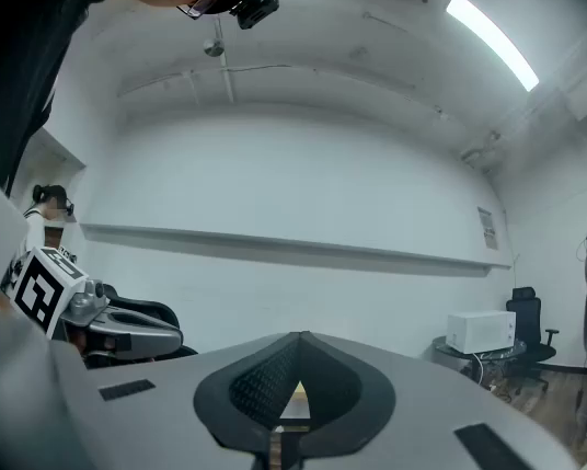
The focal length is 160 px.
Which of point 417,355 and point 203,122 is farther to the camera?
point 203,122

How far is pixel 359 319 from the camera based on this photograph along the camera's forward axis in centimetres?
114.1

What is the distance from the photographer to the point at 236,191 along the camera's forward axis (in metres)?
1.28

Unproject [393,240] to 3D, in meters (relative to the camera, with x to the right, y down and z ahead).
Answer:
(0.810, 0.035, 1.204)

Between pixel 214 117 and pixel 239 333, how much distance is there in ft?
7.11

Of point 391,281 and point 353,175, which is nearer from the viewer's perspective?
point 391,281

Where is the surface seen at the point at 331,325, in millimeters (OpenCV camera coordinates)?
(279, 687, 1122)

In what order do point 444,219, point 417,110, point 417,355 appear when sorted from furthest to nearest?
point 417,110 → point 444,219 → point 417,355

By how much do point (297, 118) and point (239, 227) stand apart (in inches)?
52.97

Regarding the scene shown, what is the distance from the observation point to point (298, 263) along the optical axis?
128.4 cm

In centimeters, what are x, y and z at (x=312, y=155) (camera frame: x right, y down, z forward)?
(16.6, -73.5, 144.5)

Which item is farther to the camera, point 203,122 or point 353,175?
point 203,122

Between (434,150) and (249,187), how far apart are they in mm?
2378

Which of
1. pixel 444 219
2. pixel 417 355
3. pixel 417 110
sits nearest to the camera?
pixel 417 355

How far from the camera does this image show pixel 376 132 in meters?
1.65

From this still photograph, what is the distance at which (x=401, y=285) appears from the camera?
124.0 cm

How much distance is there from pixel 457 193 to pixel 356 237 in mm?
1612

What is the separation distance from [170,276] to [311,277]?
1.18 metres

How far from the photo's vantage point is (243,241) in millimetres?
1328

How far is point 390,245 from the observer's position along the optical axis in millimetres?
1187

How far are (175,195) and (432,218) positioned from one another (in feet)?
7.69

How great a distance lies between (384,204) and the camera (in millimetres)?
1313

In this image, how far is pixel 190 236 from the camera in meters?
1.32
